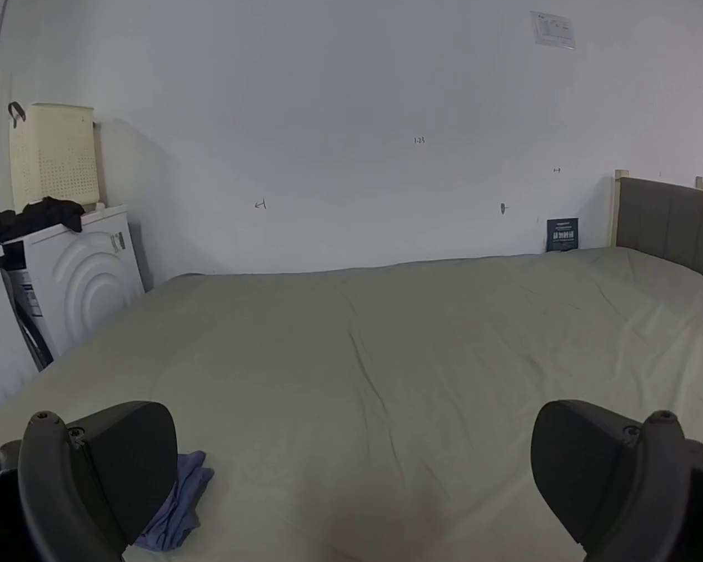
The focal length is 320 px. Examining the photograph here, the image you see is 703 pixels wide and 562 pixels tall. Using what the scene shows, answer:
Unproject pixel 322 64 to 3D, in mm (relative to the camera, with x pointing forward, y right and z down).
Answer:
(1003, -113, -817)

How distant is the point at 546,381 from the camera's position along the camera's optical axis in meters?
0.48

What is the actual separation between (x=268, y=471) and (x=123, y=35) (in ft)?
5.93

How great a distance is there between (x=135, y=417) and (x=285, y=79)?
1268 mm

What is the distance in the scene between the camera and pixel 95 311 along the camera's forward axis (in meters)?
0.91

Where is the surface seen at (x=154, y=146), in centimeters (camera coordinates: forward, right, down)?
(113.0, -87.3, -57.0)

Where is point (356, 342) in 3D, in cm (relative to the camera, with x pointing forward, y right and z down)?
(68.8, 1.1, 13.6)

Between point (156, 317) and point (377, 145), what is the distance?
97.7cm

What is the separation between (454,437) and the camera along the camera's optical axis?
41.7 centimetres

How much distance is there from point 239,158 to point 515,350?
45.29 inches

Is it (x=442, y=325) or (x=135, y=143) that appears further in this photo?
(x=135, y=143)

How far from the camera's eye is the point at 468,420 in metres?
0.44

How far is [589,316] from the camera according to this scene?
0.64 m

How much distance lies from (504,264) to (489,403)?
713 millimetres

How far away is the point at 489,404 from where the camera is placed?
1.525ft

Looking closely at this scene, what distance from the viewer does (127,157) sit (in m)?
1.15

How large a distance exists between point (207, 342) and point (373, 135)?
90.7 cm

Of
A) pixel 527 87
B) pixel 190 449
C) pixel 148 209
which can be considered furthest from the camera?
pixel 148 209

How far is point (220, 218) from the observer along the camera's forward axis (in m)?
1.23

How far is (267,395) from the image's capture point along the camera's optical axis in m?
0.54

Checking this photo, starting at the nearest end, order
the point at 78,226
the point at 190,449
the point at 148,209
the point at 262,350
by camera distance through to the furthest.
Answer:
1. the point at 190,449
2. the point at 262,350
3. the point at 78,226
4. the point at 148,209

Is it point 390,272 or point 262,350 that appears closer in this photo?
point 262,350
